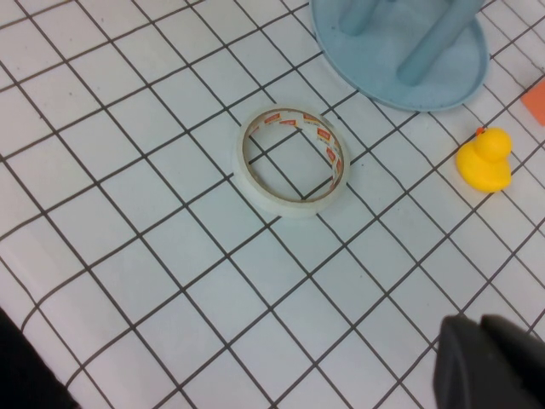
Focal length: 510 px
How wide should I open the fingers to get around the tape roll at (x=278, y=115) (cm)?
9.0 cm
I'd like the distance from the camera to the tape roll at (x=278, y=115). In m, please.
0.420 m
